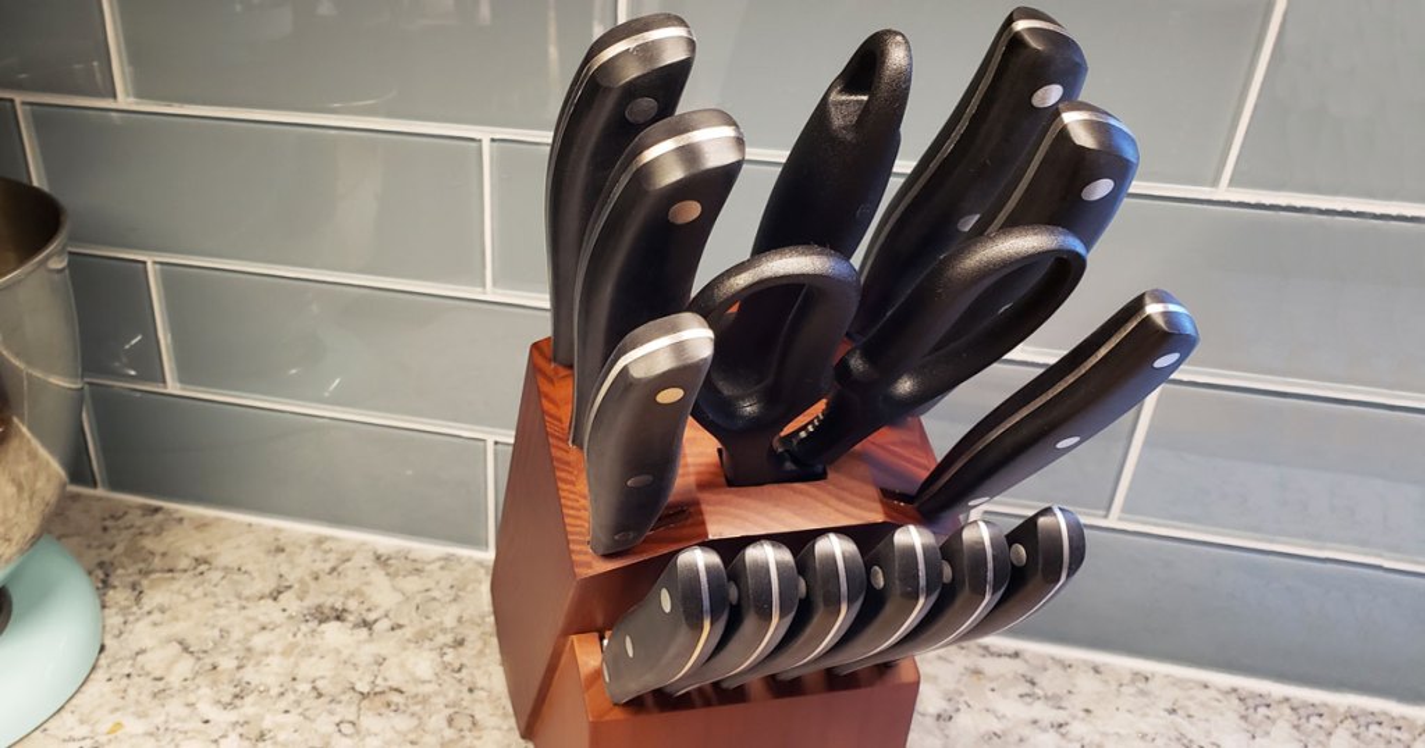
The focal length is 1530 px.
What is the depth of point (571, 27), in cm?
63.5
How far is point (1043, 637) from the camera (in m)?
0.773
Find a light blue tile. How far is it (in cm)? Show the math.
Pixel: (269, 192)
Edge pixels: (42, 159), (478, 218)
Size in the image = sqrt((478 - 42)^2 + (218 - 159)^2) = 440 px
True size ≈ 20.0 cm
Depth = focal length * true size / size in the image = 1530 * 20.0 / 440 = 69.5 cm
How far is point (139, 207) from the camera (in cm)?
71.3
